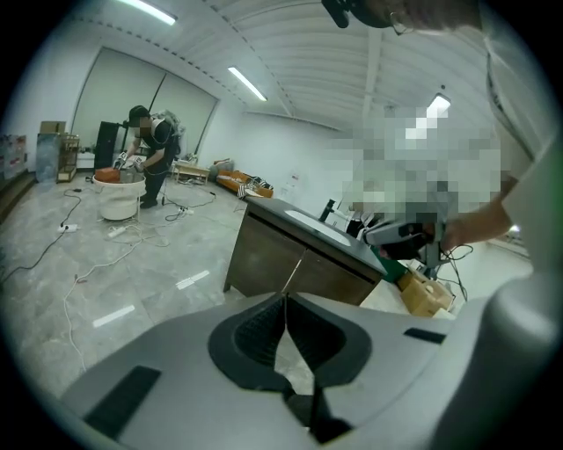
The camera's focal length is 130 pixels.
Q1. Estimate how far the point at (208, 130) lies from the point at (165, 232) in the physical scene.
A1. 3.69 metres

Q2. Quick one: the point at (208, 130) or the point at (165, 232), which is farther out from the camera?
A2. the point at (208, 130)

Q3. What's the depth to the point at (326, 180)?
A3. 3.26 metres

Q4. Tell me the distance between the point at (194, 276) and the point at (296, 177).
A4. 3.00 metres

